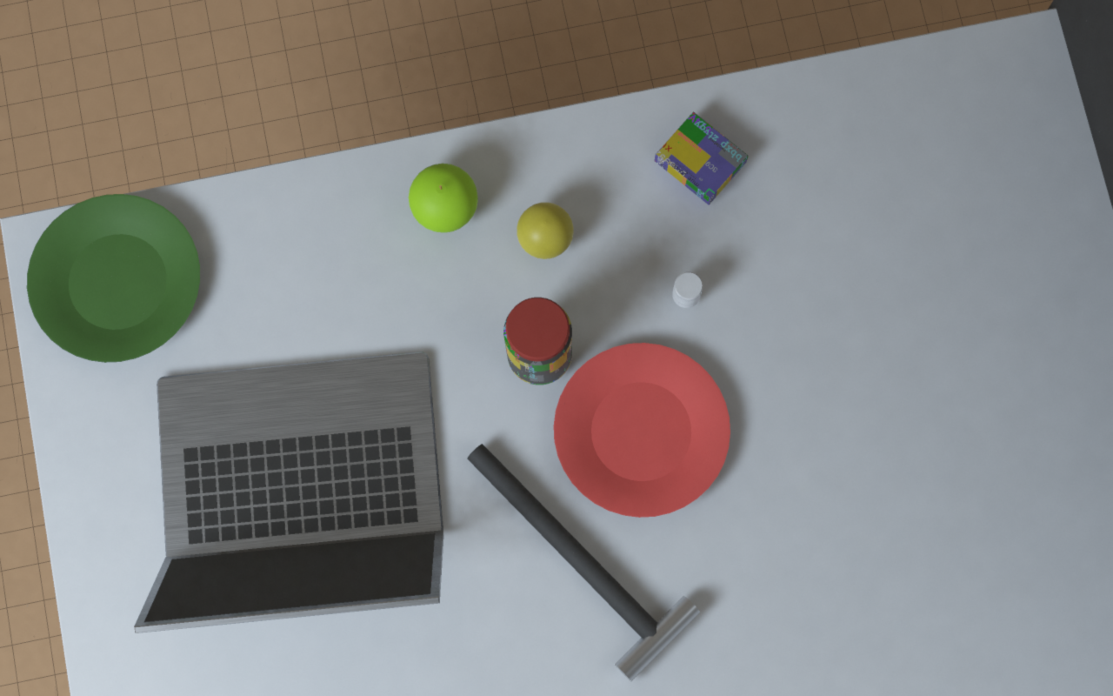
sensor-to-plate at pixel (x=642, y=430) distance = 213 cm
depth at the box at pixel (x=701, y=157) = 218 cm
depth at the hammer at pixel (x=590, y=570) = 208 cm
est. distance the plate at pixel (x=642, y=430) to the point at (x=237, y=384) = 47 cm
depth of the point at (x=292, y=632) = 209 cm
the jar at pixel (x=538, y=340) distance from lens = 202 cm
